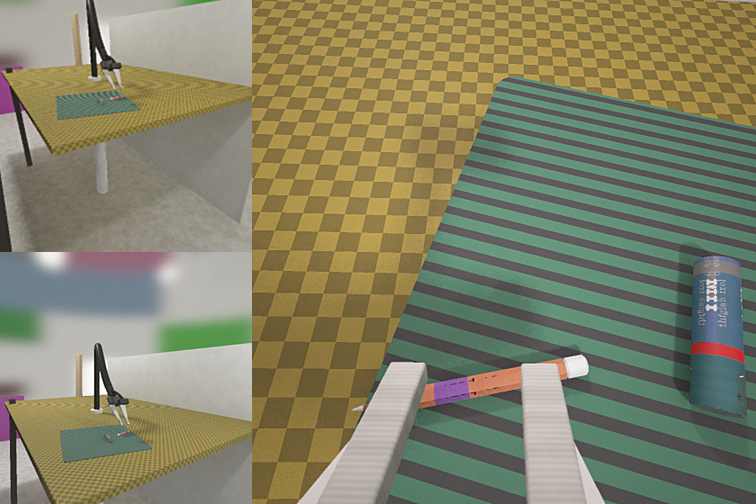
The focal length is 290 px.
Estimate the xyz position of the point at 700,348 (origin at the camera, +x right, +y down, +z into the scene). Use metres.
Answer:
(0.082, 0.040, 0.122)

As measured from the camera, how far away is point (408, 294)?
14.1 centimetres

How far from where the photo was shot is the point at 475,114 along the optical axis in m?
0.193

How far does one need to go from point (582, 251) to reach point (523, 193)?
46 millimetres

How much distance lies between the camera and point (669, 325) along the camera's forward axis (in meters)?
0.137

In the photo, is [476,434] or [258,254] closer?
[476,434]

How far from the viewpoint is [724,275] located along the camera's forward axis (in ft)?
0.425

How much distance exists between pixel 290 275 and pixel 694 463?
19.5 cm

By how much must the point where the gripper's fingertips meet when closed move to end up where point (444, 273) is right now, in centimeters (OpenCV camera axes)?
(-2.1, -2.4, 5.8)

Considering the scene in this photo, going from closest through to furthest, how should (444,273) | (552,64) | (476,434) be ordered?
1. (476,434)
2. (444,273)
3. (552,64)

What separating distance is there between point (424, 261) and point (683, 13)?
1.017 ft

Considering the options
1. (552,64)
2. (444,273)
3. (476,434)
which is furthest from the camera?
(552,64)

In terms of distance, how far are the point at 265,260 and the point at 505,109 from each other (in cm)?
16.2

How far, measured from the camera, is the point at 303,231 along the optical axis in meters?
0.153

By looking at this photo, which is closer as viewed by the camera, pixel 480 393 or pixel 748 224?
pixel 480 393

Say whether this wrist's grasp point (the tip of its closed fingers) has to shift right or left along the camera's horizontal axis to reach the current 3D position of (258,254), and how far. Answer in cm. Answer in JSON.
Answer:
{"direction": "left", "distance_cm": 11.4}

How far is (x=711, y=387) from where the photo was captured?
112 millimetres

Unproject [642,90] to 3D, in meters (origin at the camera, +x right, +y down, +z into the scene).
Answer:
(0.100, -0.116, 0.210)

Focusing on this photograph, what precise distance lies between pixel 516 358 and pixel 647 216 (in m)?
0.105

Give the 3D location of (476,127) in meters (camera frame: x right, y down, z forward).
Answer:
(-0.018, -0.080, 0.189)

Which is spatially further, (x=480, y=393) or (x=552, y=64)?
(x=552, y=64)

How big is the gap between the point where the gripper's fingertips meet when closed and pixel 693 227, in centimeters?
14.4

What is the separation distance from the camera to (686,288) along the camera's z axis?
146 mm

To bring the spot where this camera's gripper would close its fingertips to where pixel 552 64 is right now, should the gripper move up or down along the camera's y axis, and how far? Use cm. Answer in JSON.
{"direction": "up", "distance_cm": 17.5}

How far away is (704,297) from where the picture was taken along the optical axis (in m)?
0.130

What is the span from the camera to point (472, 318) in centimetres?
13.5

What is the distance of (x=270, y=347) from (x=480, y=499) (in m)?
0.108
